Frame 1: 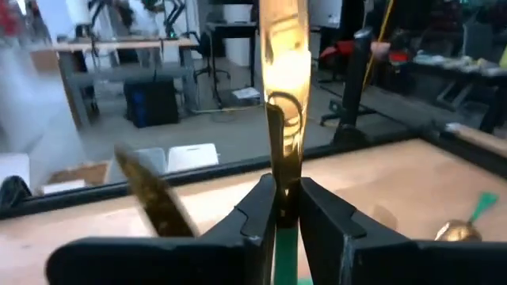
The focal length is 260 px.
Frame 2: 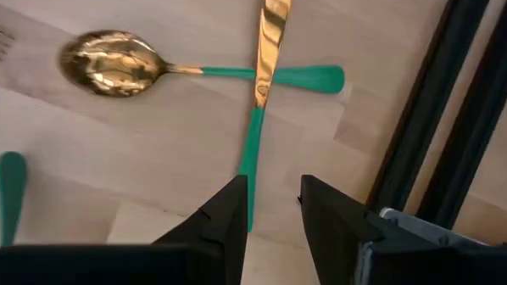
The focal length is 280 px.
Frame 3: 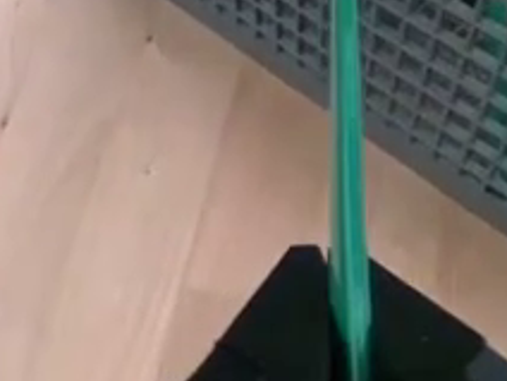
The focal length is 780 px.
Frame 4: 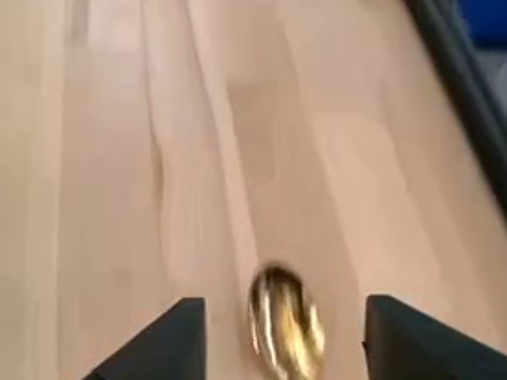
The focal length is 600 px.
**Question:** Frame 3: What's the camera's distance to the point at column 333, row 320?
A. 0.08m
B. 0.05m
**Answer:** A. 0.08m

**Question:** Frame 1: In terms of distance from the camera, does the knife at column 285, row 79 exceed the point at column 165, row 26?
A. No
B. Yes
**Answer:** A. No

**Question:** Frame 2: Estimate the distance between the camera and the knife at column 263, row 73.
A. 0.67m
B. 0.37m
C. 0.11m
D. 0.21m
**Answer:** D. 0.21m

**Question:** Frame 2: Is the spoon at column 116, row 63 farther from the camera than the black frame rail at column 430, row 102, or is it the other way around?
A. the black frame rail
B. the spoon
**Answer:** A. the black frame rail

